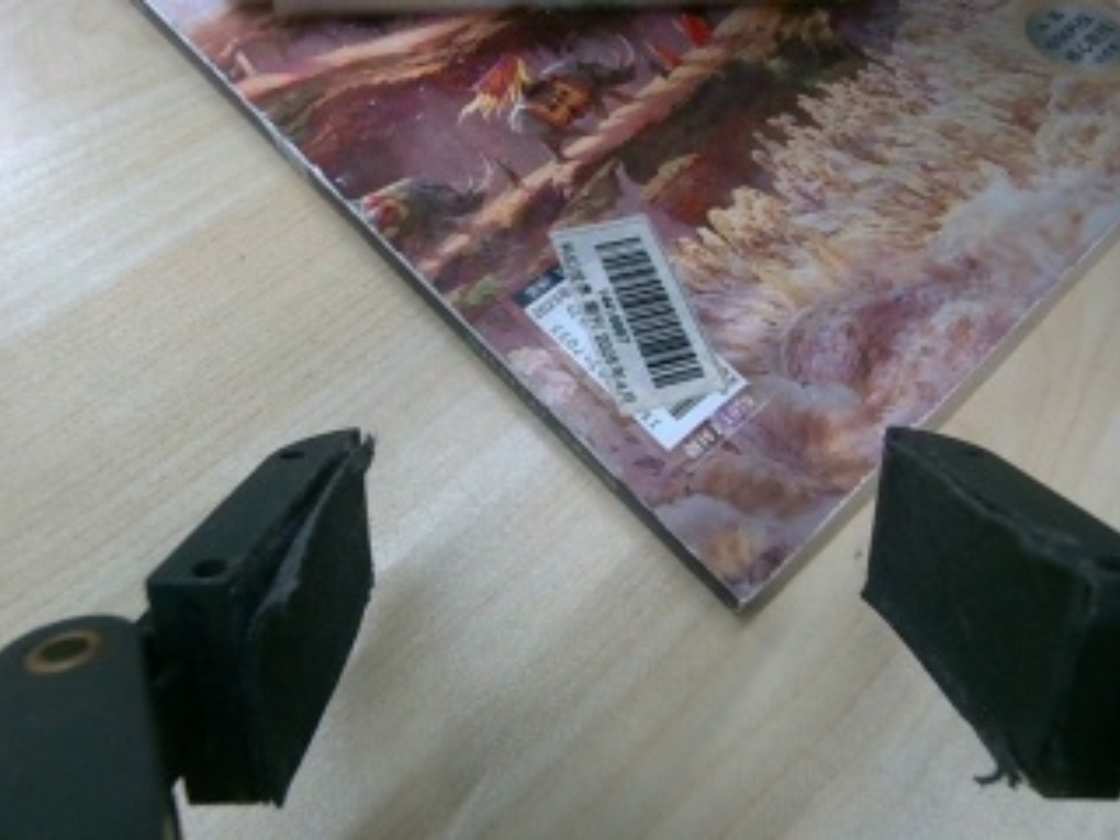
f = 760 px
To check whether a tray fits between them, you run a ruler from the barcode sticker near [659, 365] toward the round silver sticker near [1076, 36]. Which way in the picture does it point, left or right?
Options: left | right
right

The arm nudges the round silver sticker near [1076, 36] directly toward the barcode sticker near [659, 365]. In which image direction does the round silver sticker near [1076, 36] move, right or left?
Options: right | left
left

